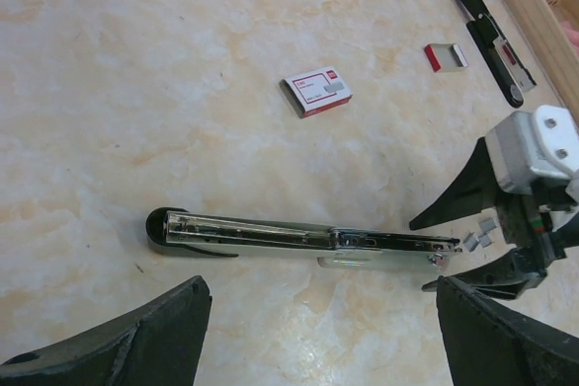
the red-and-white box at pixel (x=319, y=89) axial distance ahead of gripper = 27.1 centimeters
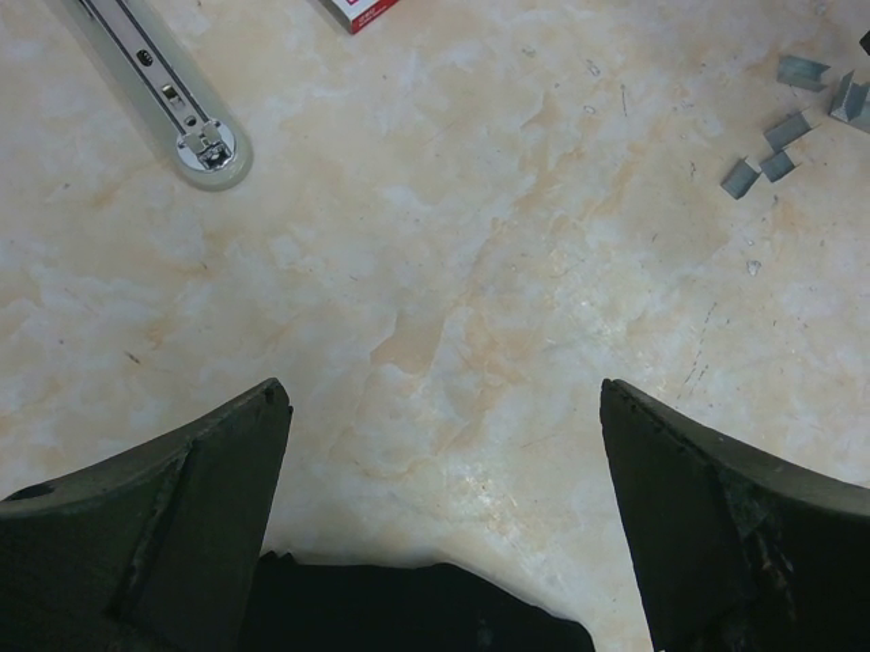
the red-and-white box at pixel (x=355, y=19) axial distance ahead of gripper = 21.7 centimeters
